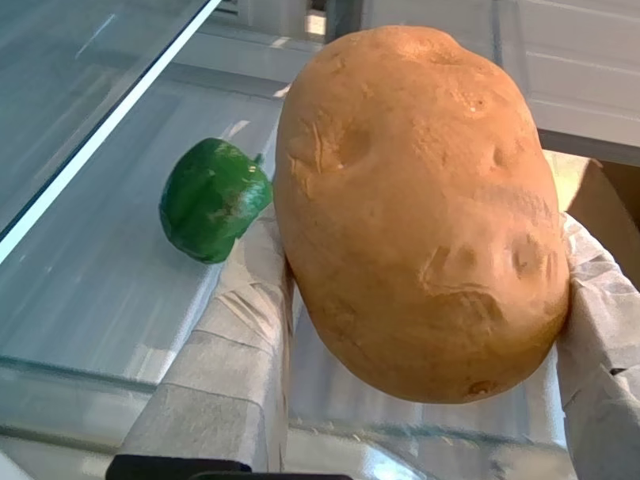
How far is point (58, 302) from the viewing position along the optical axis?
1.218ft

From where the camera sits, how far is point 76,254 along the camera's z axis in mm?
394

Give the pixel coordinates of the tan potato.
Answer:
[422, 207]

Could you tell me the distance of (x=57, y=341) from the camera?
14.13 inches

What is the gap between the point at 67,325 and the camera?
0.364m

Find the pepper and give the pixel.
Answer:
[214, 199]
